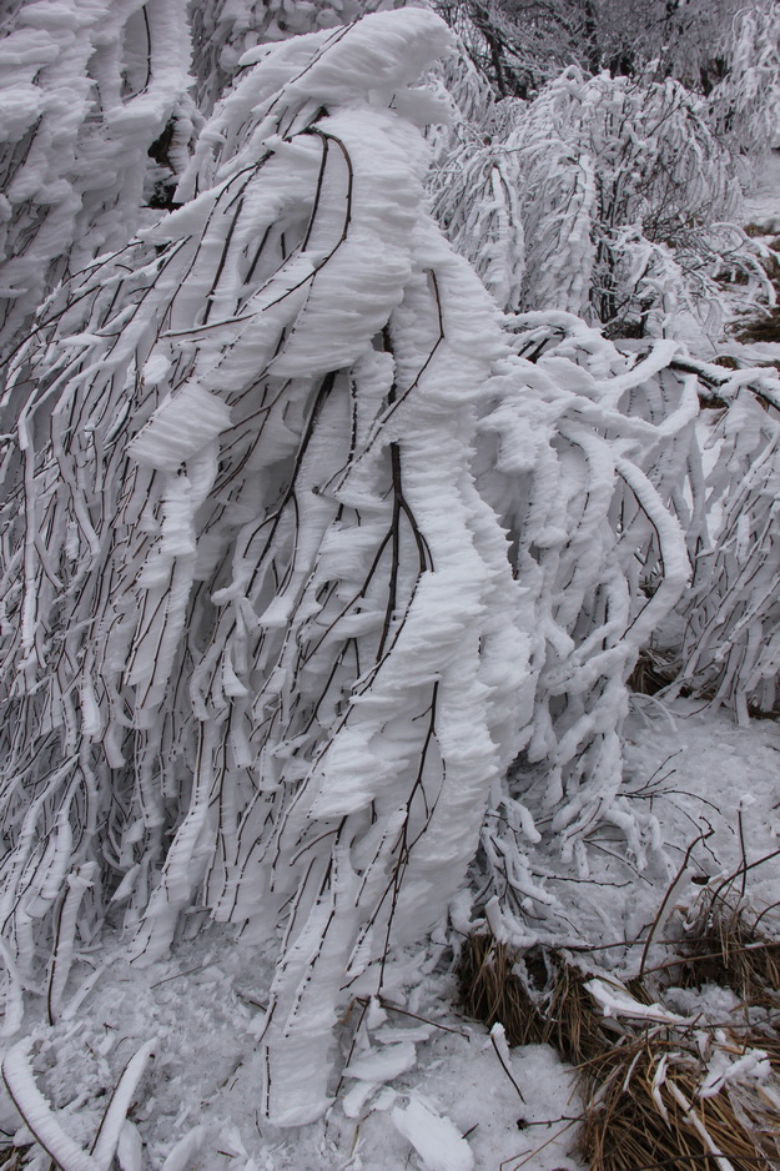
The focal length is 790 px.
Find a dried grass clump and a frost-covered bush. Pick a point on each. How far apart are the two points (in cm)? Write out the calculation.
Dried grass clump: at (531, 998), depth ≈ 142.6 cm
Frost-covered bush: at (583, 578), depth ≈ 162.5 cm
Gap in the image plane ≈ 76.9 cm
Depth gap = 162.5 - 142.6 = 19.9 cm
Distance = √(gap in the image plane² + depth gap²) = √(76.9² + 19.9²) = 79.4 cm
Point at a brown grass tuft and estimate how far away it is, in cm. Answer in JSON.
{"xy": [497, 990], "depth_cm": 142.7}
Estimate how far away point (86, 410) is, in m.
1.309
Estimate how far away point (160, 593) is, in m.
1.202
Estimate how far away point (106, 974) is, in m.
1.507
